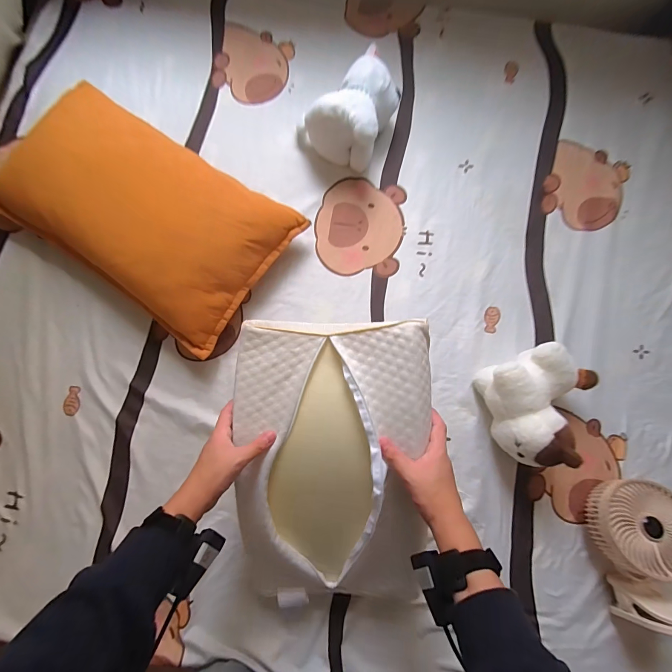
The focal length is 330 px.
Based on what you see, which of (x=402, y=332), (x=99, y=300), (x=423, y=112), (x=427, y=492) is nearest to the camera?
(x=427, y=492)

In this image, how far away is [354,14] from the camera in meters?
0.782

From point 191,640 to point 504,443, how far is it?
25.02 inches

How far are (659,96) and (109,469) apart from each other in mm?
1382

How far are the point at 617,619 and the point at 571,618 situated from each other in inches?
3.00

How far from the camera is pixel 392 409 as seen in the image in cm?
44.9

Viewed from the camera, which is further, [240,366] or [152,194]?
[152,194]

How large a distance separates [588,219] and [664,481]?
0.534 meters

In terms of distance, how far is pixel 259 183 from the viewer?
0.726 metres

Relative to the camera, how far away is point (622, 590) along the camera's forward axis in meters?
0.564

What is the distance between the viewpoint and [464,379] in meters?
0.664

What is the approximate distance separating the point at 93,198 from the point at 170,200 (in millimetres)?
139

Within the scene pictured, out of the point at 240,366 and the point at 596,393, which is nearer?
the point at 240,366

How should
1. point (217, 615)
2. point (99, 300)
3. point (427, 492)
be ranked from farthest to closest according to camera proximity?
point (99, 300) > point (217, 615) > point (427, 492)

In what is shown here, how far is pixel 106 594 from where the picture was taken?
0.965 ft

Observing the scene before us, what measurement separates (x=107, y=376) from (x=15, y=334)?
19.4cm

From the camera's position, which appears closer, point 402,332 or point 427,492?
point 427,492

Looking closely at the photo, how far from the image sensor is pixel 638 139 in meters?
0.720

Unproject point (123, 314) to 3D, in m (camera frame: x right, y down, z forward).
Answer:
(-0.414, -0.042, 0.648)

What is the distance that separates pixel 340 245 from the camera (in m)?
0.713

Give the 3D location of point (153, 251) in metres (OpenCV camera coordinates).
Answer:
(-0.322, -0.149, 0.588)

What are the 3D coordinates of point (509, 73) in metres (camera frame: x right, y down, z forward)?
(0.393, -0.594, 0.753)

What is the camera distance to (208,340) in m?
0.629
